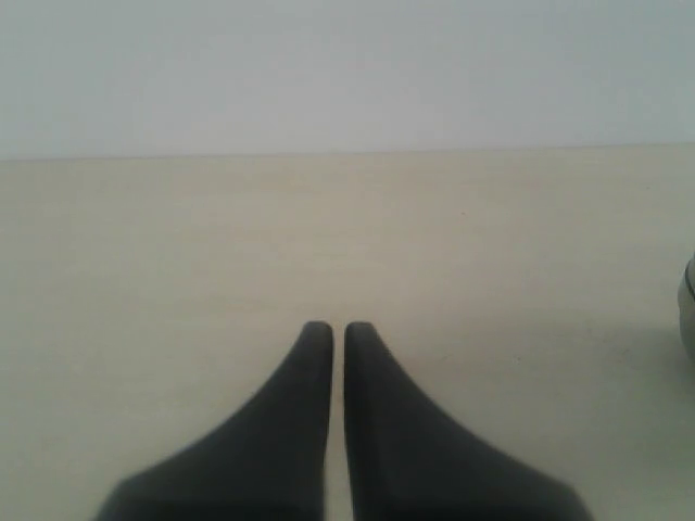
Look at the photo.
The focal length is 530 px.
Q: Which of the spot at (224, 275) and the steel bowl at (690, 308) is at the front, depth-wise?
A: The steel bowl at (690, 308)
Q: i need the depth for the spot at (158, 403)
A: 34.6 cm
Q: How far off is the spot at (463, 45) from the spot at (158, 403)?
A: 47.2 cm
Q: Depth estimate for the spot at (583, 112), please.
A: 64.2 cm
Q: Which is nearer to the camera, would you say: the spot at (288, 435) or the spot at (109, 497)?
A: The spot at (288, 435)
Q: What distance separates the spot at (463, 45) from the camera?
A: 59.1 cm
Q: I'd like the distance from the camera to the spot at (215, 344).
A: 38.9 cm
